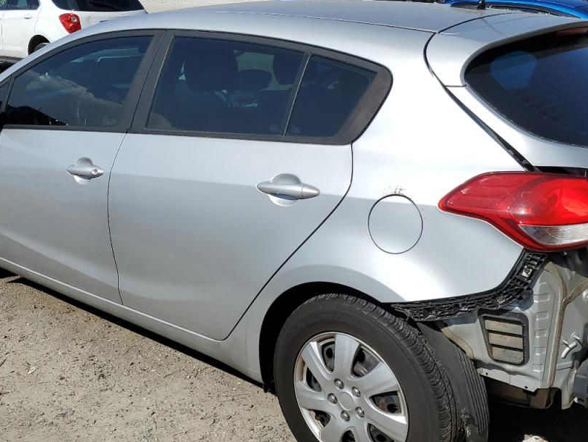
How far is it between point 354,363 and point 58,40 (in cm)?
241

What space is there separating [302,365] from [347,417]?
0.27 m

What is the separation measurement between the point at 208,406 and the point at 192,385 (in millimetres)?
212

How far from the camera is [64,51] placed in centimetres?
390

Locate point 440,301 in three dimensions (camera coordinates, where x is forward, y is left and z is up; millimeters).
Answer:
(2452, -482, -264)

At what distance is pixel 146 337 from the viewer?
4131mm

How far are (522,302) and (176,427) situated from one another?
169 cm

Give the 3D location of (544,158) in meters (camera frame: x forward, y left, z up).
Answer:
(2.41, -0.81, 0.20)

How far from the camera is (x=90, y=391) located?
361cm

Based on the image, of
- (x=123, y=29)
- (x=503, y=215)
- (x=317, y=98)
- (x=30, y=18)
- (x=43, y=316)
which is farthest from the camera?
(x=30, y=18)

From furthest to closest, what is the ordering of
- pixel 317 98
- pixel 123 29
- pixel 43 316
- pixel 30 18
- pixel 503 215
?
pixel 30 18 > pixel 43 316 > pixel 123 29 > pixel 317 98 > pixel 503 215

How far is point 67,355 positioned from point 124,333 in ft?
1.13

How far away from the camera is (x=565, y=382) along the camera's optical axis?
98.4 inches

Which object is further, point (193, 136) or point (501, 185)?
point (193, 136)

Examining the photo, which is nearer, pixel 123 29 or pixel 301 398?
pixel 301 398

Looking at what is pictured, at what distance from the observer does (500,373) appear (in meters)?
2.51

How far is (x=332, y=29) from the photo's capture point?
296cm

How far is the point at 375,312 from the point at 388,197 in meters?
0.41

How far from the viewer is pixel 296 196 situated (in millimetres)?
2769

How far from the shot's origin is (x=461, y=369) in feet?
8.27

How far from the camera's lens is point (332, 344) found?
9.24ft

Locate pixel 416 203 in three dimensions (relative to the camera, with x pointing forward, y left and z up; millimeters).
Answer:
(2495, -411, 59)

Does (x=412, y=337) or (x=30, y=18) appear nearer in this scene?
(x=412, y=337)
